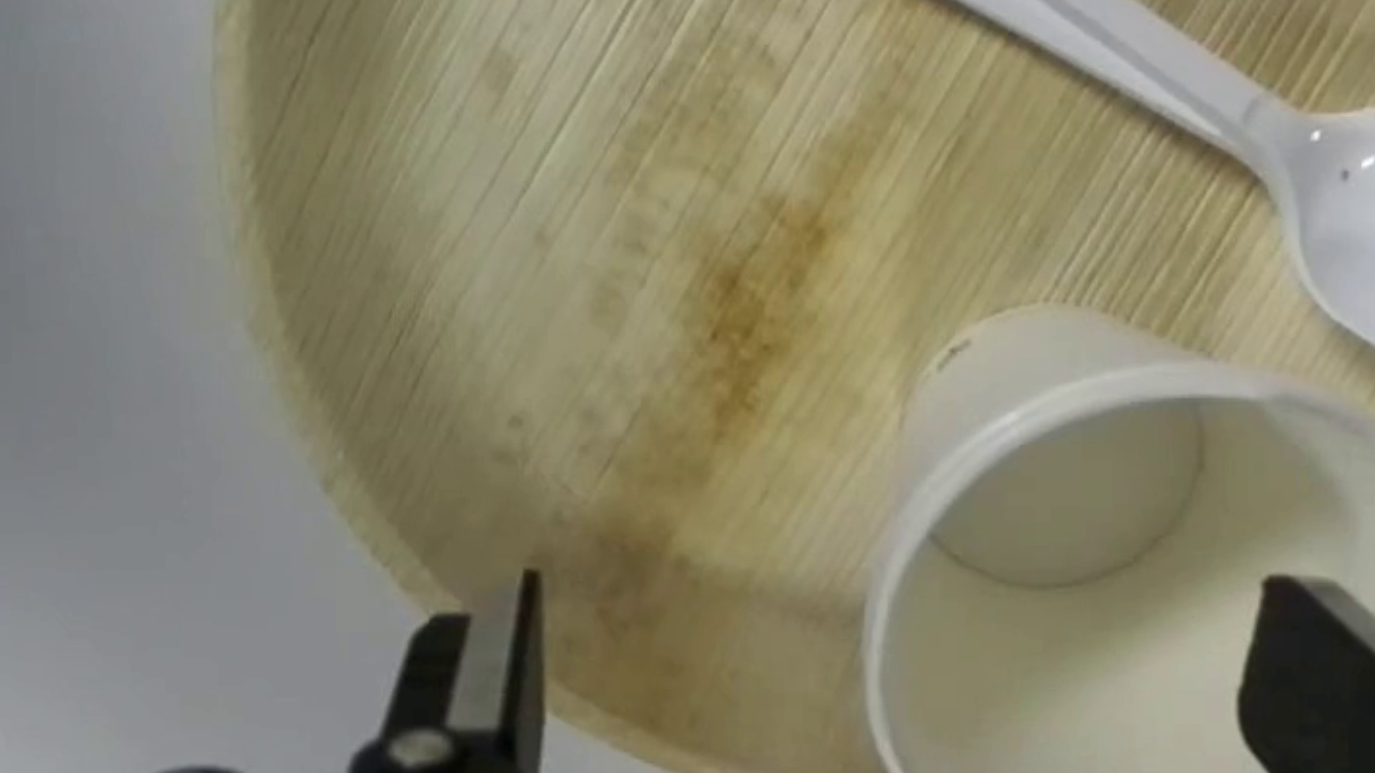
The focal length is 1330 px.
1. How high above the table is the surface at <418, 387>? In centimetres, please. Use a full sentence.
Measured up from the table, the surface at <418, 387> is at 3.9cm.
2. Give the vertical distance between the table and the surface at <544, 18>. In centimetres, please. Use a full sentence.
Relative to the table, the height of the surface at <544, 18> is 3.2cm.
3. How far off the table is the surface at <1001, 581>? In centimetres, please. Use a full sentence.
Measured up from the table, the surface at <1001, 581> is at 2.6cm.
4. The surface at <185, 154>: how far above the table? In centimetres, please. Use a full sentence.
The surface at <185, 154> is 0.0cm above the table.
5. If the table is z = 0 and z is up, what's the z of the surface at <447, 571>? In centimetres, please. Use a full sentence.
Measured up from the table, the surface at <447, 571> is at 5.0cm.
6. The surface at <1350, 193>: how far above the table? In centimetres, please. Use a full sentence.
Measured up from the table, the surface at <1350, 193> is at 3.8cm.
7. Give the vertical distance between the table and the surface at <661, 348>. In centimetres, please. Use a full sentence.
The surface at <661, 348> is 2.5cm above the table.
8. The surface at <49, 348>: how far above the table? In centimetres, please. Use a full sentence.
Measured up from the table, the surface at <49, 348> is at 0.0cm.
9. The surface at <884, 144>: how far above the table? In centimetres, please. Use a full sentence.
Relative to the table, the height of the surface at <884, 144> is 2.6cm.
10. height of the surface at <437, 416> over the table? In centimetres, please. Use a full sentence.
Measured up from the table, the surface at <437, 416> is at 3.8cm.
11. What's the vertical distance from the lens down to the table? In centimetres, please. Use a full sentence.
The camera is 28.2cm above the table.
